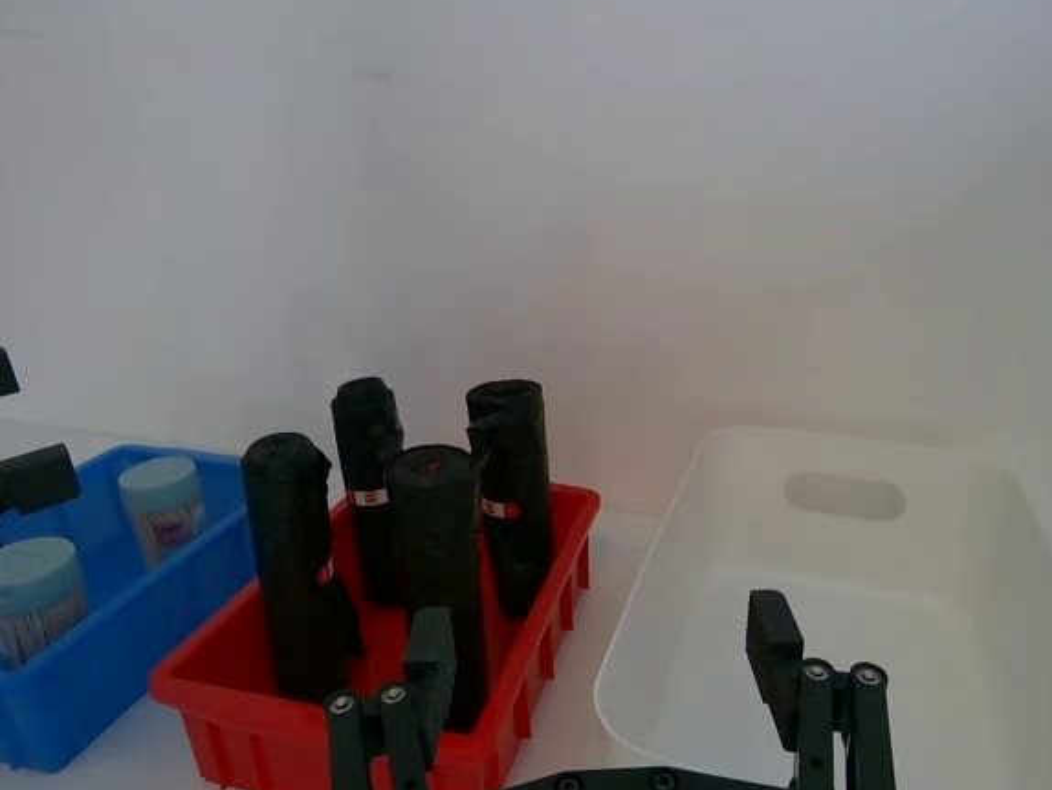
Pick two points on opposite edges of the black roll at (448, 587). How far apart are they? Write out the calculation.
Physical span ~ 3.8 cm
Endpoints: (402, 591), (478, 586)
Apparent span = sqrt((478 - 402)**2 + (591 - 586)**2) = 76 px
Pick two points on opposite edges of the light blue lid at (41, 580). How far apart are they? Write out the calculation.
Physical span ~ 4.4 cm
Endpoints: (41, 537), (41, 609)
Apparent span = 609 - 537 = 72 px
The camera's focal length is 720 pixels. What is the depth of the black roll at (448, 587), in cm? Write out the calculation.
Distance = focal length * physical span / apparent span = 720 * 3.8 / 76 = 36.0 cm
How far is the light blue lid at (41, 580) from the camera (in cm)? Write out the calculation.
Distance = focal length * physical span / apparent span = 720 * 4.4 / 72 = 44.0 cm
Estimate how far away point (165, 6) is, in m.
0.568
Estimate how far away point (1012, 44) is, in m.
0.419
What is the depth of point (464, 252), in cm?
57.5
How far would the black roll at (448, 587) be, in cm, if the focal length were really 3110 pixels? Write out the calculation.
Distance = focal length * physical span / apparent span = 3110 * 3.8 / 76 = 155.5 cm
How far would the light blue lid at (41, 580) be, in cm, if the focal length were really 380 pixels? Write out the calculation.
Distance = focal length * physical span / apparent span = 380 * 4.4 / 72 = 23.2 cm
